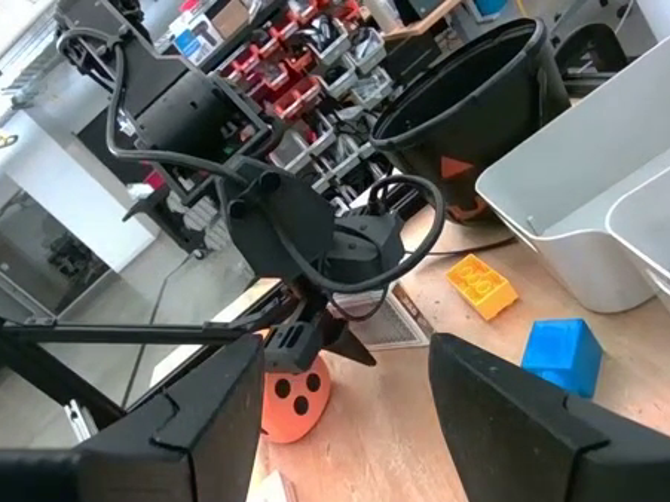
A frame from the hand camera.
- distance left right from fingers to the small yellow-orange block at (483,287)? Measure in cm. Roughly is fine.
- 14 centimeters right
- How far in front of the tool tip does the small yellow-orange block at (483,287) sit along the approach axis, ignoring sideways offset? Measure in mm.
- 268 millimeters
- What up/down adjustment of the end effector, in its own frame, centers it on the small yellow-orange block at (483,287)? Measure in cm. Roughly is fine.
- 10 centimeters down
